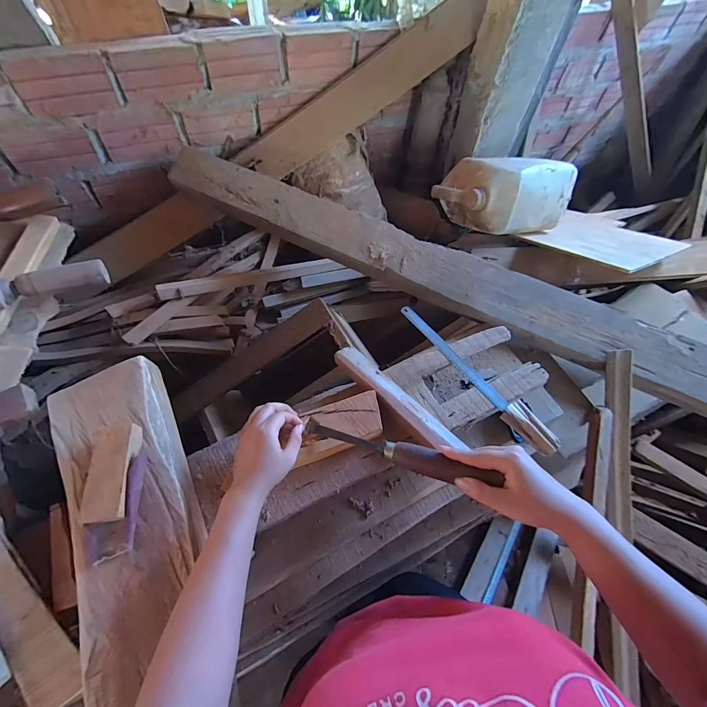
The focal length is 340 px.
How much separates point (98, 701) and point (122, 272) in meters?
0.877

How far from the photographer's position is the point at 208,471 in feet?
1.658

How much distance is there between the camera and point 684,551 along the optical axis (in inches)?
39.57

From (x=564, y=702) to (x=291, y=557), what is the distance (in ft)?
1.408

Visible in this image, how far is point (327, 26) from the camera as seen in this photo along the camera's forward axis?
83.1 centimetres

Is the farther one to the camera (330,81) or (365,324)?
(365,324)

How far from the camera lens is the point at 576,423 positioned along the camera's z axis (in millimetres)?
705

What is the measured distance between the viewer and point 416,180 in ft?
3.745

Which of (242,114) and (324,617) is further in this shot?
(242,114)

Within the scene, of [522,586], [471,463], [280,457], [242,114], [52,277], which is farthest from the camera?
[522,586]

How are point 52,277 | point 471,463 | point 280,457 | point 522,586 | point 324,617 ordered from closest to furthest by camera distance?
point 471,463 → point 280,457 → point 52,277 → point 324,617 → point 522,586

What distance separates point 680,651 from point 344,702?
0.947ft

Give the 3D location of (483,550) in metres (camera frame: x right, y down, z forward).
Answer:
(0.463, 0.700, 1.222)

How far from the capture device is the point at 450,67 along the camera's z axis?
0.960m

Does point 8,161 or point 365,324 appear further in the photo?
point 365,324

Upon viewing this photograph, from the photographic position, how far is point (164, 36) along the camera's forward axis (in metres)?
0.720

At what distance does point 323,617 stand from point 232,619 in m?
0.497

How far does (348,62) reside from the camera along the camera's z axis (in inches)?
34.65

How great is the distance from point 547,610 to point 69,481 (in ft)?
4.613

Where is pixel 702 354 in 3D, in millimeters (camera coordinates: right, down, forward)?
(692, 2, 682)

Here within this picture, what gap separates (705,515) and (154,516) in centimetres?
159.8

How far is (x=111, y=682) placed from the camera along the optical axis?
1.148 feet

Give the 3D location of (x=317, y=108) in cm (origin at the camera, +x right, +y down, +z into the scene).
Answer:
(-9.4, -63.6, 89.4)
